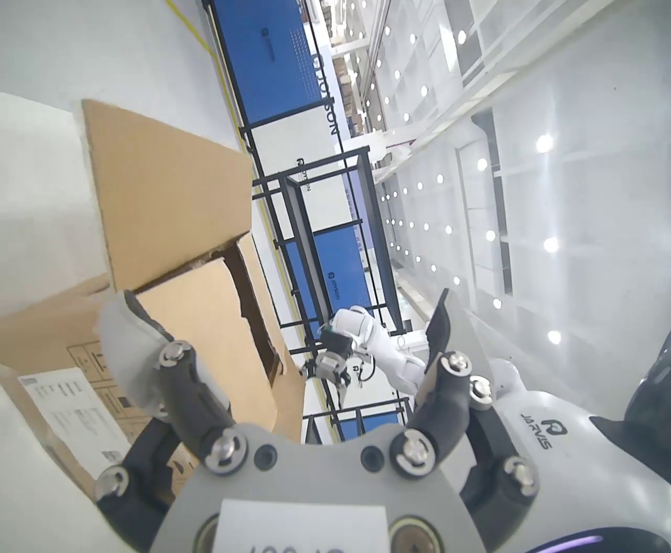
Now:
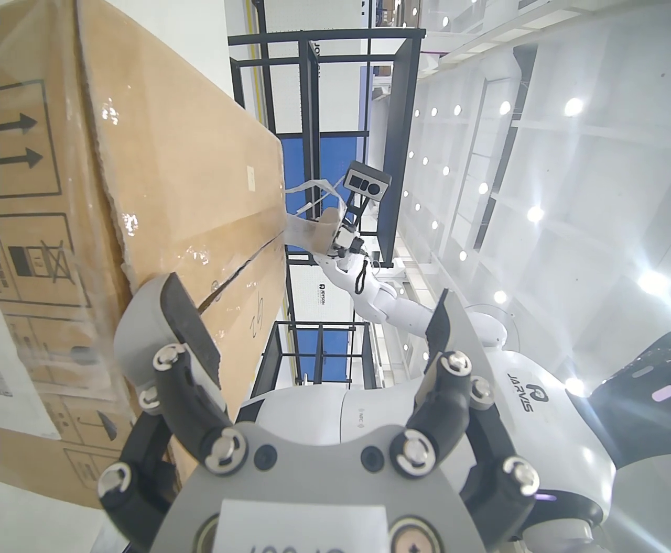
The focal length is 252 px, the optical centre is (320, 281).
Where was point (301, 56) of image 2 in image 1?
[282, 187]
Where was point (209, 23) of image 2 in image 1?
hidden
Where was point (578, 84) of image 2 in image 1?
[541, 124]
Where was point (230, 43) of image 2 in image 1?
hidden
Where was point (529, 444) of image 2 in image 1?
[557, 486]
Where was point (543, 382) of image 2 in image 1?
[561, 415]
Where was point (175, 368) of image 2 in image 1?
on the gripper
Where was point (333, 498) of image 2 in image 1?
on the gripper
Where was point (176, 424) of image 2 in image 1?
on the gripper
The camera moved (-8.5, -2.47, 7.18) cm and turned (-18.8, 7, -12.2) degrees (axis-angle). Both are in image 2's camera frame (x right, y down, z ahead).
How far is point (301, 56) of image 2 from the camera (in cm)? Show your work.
In image 1: (282, 187)
Lens distortion: too large to triangulate
Depth by eye: about 73.5 cm
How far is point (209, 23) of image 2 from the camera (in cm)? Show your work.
In image 1: hidden, so can't triangulate
Depth by eye: about 42.2 cm
